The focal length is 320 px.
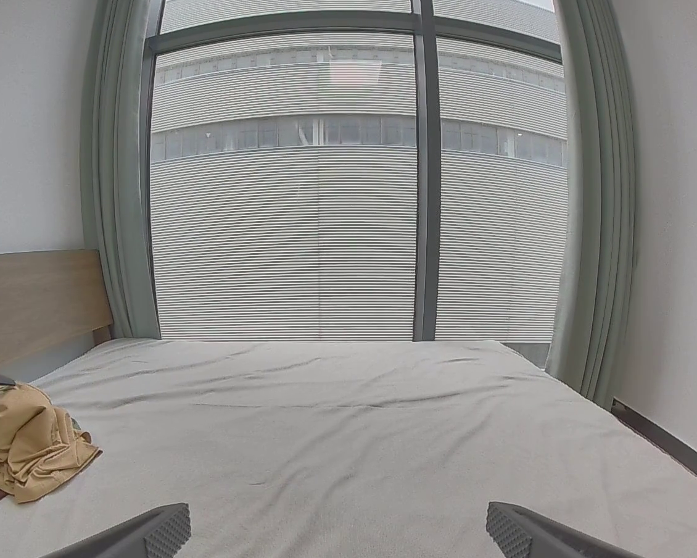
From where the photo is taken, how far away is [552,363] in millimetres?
1441

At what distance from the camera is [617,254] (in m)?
1.38

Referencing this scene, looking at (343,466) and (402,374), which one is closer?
(343,466)

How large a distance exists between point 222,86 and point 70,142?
0.82 m

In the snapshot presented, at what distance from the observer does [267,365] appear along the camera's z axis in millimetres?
1115

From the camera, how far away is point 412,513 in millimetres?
399

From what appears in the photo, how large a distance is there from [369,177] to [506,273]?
822mm

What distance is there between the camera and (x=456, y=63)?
4.909ft

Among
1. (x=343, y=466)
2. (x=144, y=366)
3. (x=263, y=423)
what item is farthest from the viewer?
(x=144, y=366)

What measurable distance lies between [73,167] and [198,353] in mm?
1187

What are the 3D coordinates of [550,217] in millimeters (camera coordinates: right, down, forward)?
(1025, -348, 1499)

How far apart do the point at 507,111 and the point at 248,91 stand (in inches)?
51.50

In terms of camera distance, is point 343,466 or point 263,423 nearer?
point 343,466

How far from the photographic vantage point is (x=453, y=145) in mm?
1494

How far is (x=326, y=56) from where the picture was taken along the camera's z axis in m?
1.55

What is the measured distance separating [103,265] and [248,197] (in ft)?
2.70

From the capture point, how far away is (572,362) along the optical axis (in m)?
1.40

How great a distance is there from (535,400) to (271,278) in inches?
49.70

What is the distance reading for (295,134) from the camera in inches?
61.53

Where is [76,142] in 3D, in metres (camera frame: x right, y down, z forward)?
(-1.368, -0.774, 1.304)

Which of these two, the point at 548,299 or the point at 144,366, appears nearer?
the point at 144,366

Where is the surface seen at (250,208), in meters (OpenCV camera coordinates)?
(-0.481, -0.362, 1.567)

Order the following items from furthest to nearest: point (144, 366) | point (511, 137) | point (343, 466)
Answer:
1. point (511, 137)
2. point (144, 366)
3. point (343, 466)
